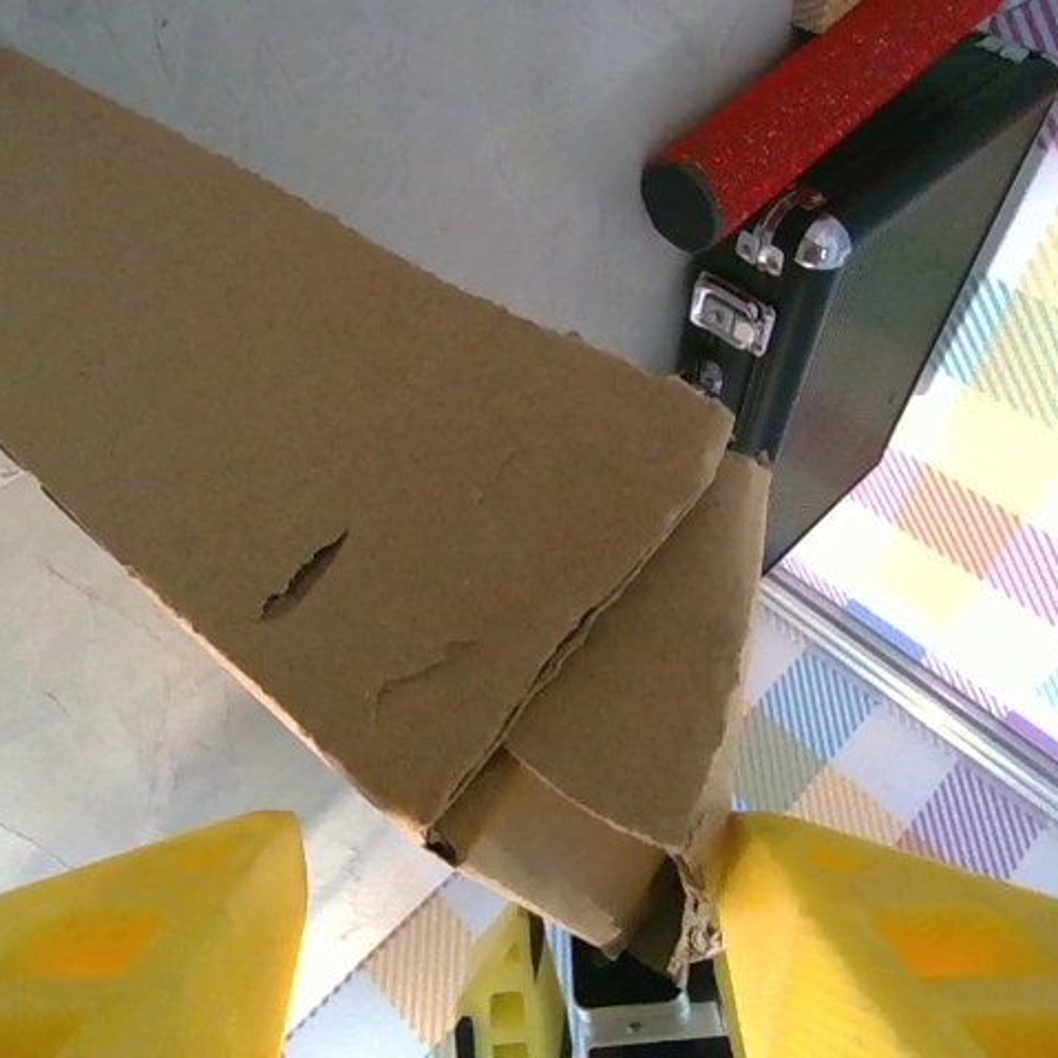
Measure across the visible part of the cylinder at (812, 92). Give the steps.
Actual size ≈ 3.6 cm
Endpoints: (786, 59), (845, 133)
Size in pixels = √((845 - 786)² + (133 - 59)²) = 95 px
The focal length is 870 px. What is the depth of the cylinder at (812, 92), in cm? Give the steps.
Distance = focal length × actual size / size in pixels = 870 × 3.6 / 95 = 33.0 cm
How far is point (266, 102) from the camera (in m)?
0.20
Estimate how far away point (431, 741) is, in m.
0.09
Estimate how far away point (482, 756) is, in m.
0.09
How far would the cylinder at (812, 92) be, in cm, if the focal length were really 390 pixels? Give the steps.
Distance = focal length × actual size / size in pixels = 390 × 3.6 / 95 = 14.8 cm
